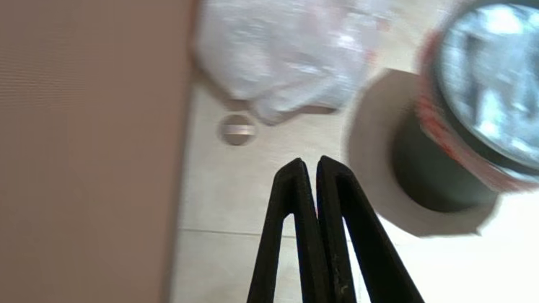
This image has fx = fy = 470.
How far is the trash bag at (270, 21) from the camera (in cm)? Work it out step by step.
Actual size ~ 31.1 cm
Opposite edges: (200, 12), (378, 36)
Apparent size = sqrt((378 - 200)**2 + (36 - 12)**2) = 180 px
Depth = focal length * actual size / apparent size = 470 * 31.1 / 180 = 81.2 cm
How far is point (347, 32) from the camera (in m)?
0.802
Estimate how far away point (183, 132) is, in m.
0.752
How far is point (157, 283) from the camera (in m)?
0.672
